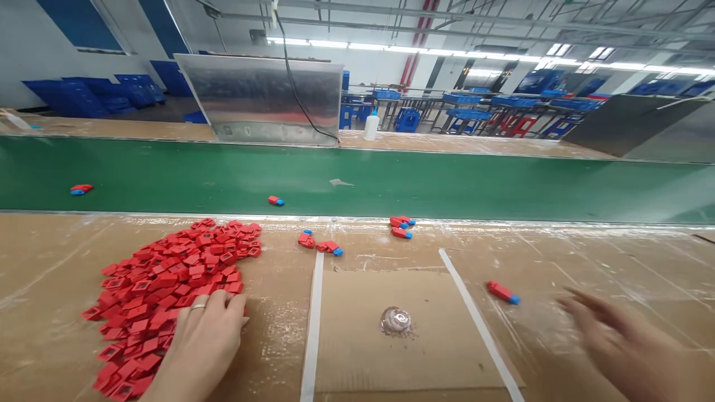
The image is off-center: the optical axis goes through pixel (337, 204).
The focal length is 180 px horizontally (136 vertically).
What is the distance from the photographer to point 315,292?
0.314 metres

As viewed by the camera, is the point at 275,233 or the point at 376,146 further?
the point at 376,146

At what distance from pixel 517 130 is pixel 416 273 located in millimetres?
6127

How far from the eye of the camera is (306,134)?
87.2 cm

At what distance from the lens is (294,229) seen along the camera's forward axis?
435mm

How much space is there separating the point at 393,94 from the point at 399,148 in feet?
9.503

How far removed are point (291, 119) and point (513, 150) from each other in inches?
51.19

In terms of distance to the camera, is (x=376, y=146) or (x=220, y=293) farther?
(x=376, y=146)

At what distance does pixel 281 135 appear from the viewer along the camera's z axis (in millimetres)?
875

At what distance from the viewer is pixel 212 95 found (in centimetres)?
71.9

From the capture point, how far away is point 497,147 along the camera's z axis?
1108 millimetres

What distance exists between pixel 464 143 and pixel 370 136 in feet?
2.047

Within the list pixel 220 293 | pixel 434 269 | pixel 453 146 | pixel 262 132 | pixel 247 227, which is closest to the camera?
pixel 220 293

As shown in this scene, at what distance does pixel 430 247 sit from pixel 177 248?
1.723ft

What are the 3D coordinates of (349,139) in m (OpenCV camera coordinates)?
(0.067, -0.487, 1.009)

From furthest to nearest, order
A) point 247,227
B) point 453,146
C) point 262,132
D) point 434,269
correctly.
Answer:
point 453,146, point 262,132, point 247,227, point 434,269

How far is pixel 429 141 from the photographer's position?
3.511ft

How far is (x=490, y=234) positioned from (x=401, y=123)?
153.32 inches

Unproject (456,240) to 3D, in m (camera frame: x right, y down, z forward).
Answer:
(0.294, 0.117, 0.438)

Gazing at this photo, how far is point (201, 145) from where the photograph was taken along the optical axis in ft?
2.843

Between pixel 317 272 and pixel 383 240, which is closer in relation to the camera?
pixel 317 272

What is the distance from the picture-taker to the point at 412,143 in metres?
1.016

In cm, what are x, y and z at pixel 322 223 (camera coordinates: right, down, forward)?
(-3.9, 6.5, 45.6)
